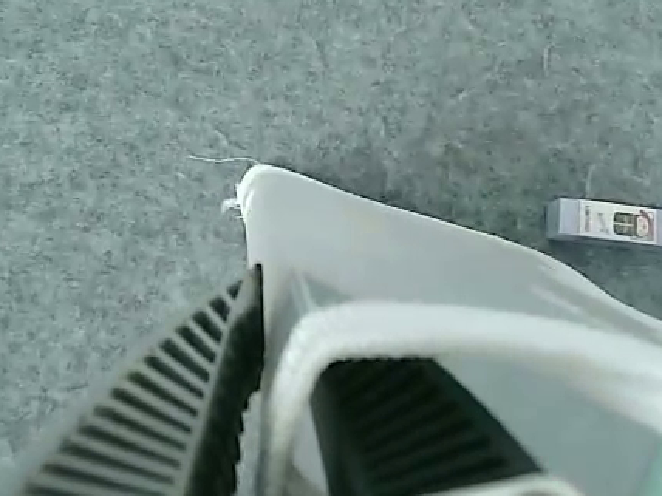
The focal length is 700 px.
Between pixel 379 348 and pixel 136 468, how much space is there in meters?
0.04

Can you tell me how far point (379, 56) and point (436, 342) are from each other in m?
0.26

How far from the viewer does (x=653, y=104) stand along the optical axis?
34.7cm

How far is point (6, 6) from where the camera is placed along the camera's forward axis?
333 mm

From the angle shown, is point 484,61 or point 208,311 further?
point 484,61

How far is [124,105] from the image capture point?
0.33 meters

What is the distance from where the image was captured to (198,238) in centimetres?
31.6

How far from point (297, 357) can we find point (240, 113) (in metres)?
0.24

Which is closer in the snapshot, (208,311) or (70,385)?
(208,311)

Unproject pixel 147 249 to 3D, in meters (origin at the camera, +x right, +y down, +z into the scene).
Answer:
(-0.082, 0.001, 0.314)

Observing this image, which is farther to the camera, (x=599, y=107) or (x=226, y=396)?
(x=599, y=107)

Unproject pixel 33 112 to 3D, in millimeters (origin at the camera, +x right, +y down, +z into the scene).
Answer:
(-138, -63, 323)

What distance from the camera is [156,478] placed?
0.09 m

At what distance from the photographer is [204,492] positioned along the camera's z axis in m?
0.09

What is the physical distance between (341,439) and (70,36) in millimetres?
296

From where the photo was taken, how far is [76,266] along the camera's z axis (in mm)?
310

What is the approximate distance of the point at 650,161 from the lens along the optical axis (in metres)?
0.34
